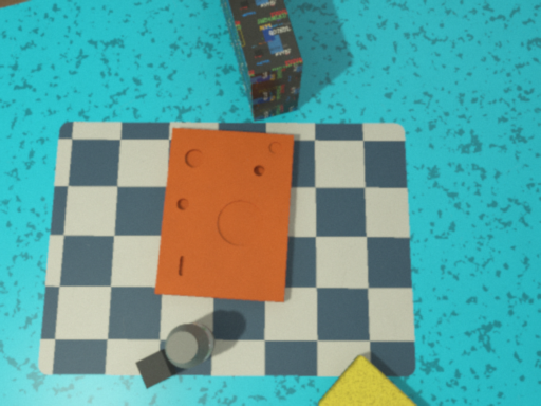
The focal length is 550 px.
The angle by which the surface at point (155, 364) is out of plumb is 90 deg.
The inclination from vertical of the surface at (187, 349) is 90 deg.
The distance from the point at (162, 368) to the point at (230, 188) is 21 cm.
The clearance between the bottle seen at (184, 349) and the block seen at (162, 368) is 1 cm.
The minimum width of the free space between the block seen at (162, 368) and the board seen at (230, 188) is 6 cm.
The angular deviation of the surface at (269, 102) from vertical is 0 deg.
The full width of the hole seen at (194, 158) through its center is 2 cm.
